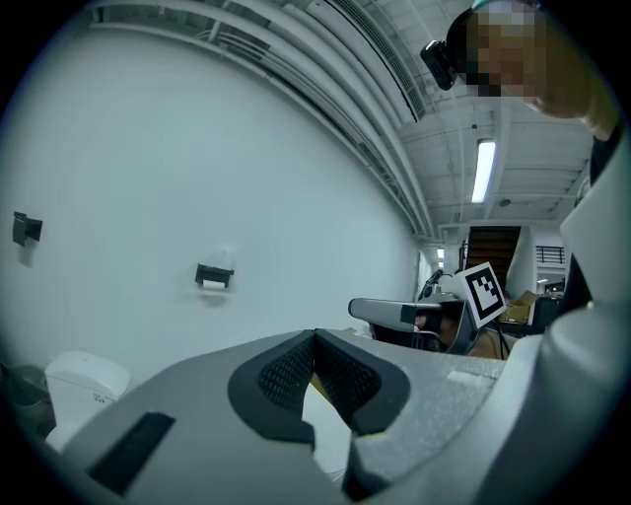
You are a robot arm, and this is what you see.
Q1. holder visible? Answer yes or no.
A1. Yes.

